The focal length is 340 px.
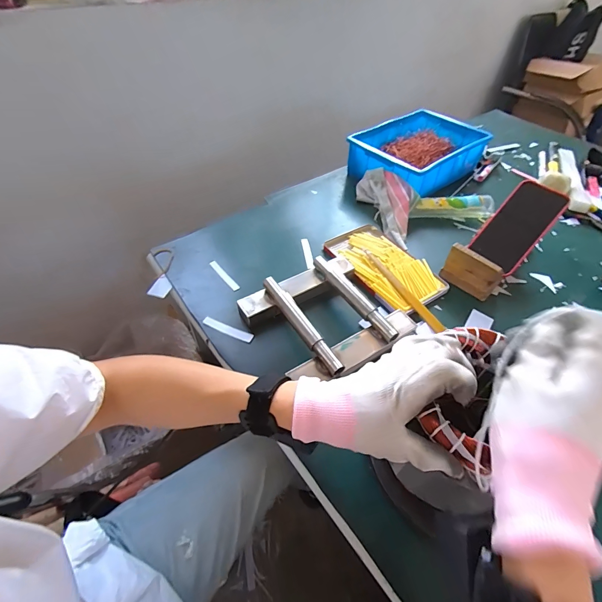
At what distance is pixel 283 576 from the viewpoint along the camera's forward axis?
0.88 meters

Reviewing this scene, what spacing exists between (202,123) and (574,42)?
4.907 feet

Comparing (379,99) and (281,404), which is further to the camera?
(379,99)

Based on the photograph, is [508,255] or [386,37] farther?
[386,37]

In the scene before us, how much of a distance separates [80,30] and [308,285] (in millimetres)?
744

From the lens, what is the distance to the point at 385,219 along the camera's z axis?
655 mm

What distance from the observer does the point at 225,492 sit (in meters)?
0.51

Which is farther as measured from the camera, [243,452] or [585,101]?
[585,101]

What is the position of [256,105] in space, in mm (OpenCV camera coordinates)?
(-155, -685, 1177)

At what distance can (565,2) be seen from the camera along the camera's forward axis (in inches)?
57.66

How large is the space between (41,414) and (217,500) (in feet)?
1.12

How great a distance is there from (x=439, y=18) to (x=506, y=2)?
34.4 centimetres

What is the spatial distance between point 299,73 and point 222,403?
114.7 centimetres

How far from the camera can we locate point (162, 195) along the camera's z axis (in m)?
1.29

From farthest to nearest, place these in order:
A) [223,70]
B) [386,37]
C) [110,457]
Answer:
[386,37], [223,70], [110,457]

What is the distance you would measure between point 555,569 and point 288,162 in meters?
1.47

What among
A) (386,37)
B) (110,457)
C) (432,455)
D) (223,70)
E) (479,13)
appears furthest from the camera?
(479,13)

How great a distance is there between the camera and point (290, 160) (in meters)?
1.42

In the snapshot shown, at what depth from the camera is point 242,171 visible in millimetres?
1402

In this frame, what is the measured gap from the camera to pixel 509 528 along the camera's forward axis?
0.17 metres

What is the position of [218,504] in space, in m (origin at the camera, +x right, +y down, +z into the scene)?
(-0.122, 0.302, 0.498)

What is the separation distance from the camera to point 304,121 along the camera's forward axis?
1.28m

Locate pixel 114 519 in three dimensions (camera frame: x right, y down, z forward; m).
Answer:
(-0.266, 0.312, 0.480)
